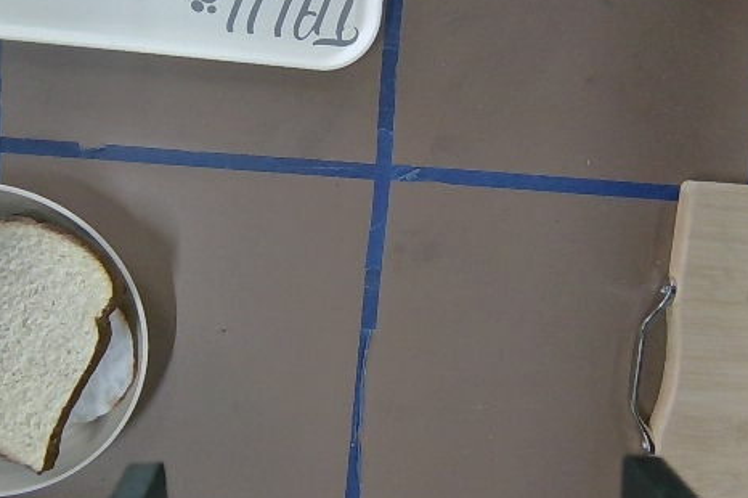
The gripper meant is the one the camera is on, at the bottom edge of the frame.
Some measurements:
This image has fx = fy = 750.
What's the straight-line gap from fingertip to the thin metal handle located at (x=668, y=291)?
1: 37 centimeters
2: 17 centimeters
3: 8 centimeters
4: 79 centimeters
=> 1: 37 centimeters
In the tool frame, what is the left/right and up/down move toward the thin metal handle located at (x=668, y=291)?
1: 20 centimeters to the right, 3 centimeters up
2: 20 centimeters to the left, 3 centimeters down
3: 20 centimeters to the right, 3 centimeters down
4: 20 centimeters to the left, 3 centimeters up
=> 3: 20 centimeters to the right, 3 centimeters down
